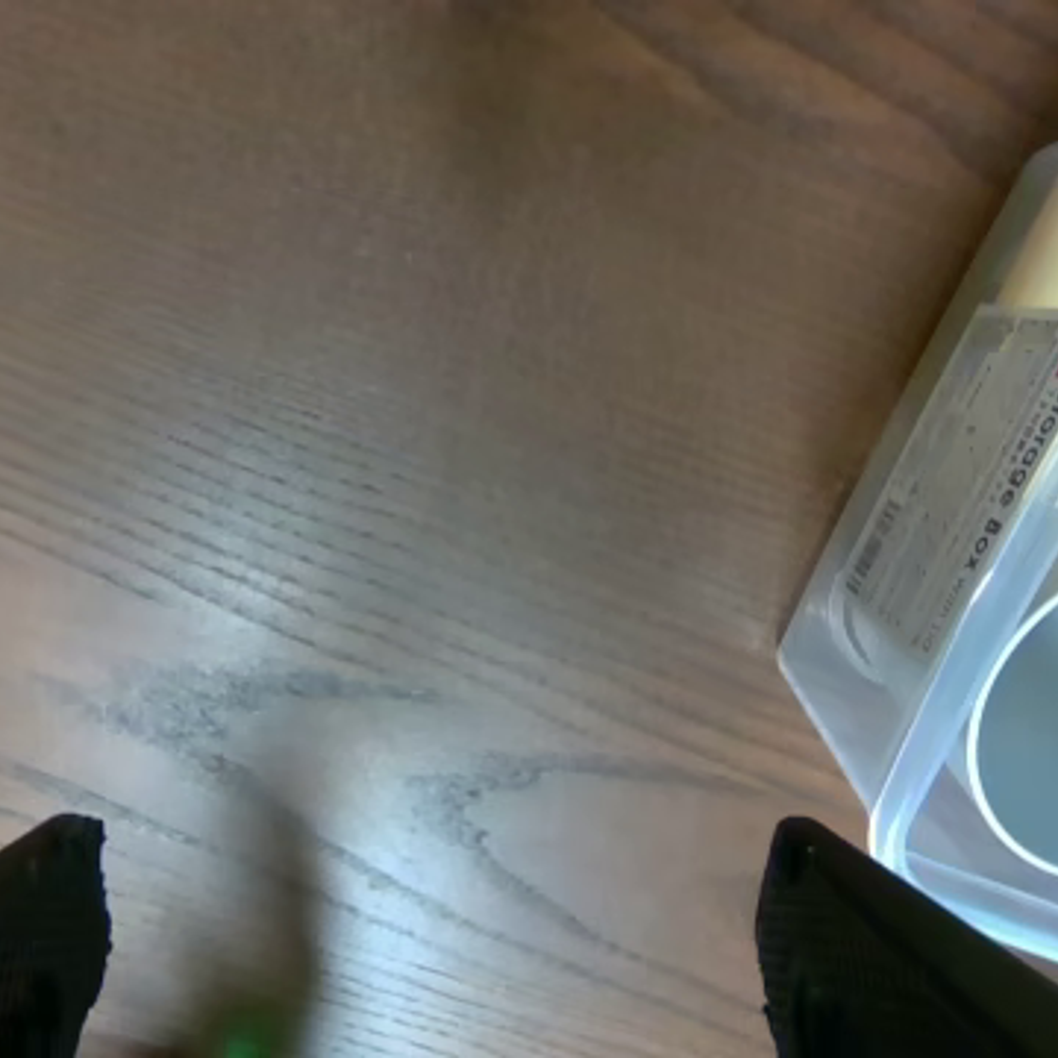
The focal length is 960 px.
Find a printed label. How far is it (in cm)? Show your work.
Position in the image: (1030, 354)
Edge pixels: (883, 627), (1050, 312)
Span in pixels = sqrt((1050 - 883)^2 + (627 - 312)^2) = 357 px
Actual span: about 7.8 cm
Distance = focal length * actual span / span in pixels = 960 * 7.8 / 357 = 21.0 cm
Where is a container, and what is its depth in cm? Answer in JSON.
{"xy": [886, 689], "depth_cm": 21.6}
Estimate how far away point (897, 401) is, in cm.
26.8
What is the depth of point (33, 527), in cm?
27.9
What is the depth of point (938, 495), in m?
0.224
